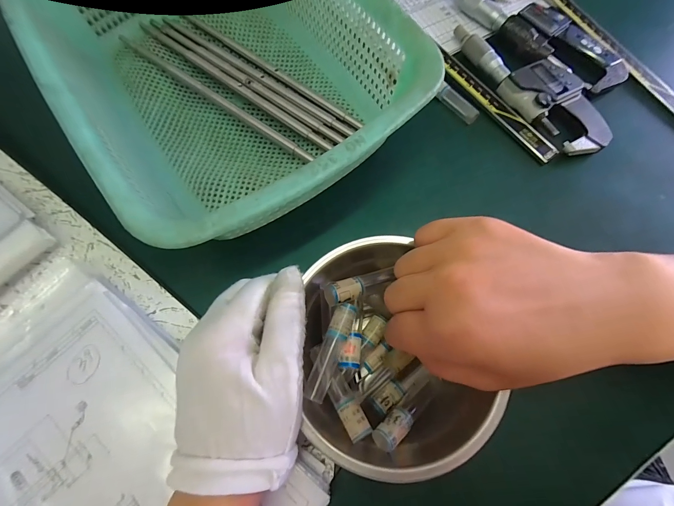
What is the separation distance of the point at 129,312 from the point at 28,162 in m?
0.160

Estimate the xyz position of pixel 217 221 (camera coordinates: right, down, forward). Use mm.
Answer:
(-63, -17, 166)

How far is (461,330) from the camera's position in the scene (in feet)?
0.441

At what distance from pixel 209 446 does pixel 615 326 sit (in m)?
0.190

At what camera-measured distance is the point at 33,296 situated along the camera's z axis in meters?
0.211

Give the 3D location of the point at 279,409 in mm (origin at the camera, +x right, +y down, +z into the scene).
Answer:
(-27, 73, 147)

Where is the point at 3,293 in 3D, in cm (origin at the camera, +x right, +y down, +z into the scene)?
(-24.3, 2.9, 23.0)

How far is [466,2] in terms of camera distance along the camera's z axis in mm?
298

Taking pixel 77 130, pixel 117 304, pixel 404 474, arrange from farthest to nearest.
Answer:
pixel 117 304 > pixel 77 130 > pixel 404 474

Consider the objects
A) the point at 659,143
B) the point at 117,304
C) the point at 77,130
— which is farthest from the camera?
the point at 659,143

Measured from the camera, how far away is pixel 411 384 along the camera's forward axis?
206 millimetres

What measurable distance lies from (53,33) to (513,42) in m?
0.380

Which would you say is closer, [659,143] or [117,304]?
[117,304]

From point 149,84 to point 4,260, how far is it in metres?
0.179

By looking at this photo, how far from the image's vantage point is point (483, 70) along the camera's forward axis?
28.3 centimetres

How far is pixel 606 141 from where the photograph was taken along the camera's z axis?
261mm

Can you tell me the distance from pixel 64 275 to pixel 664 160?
47.5cm

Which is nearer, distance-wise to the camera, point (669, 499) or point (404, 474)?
point (404, 474)

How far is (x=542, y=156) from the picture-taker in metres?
0.263

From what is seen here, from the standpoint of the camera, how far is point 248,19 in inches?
11.98

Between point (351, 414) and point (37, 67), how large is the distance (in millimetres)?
286

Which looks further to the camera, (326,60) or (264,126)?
(326,60)

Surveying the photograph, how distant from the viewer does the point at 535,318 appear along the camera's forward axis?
13.4 cm
